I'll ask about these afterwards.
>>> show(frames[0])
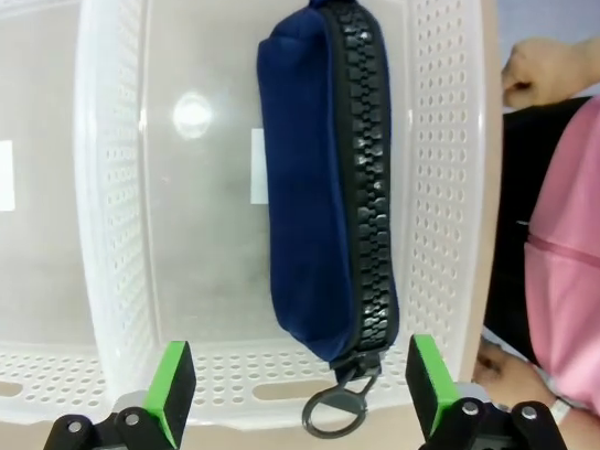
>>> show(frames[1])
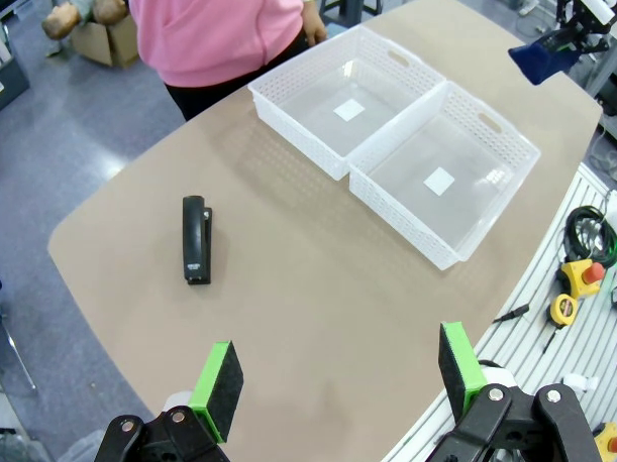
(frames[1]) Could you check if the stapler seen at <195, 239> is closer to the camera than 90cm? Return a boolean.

true

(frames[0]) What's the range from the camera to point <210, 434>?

29.8cm

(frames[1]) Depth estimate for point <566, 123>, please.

69.1cm

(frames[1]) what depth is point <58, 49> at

208.9cm

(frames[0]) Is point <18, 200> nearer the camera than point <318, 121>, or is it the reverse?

point <318, 121>

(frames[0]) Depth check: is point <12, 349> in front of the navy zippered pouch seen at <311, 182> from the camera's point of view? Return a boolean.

false

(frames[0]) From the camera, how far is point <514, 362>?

40.3cm

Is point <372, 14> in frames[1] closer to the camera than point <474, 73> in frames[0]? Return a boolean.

false

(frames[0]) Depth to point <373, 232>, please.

18.5cm

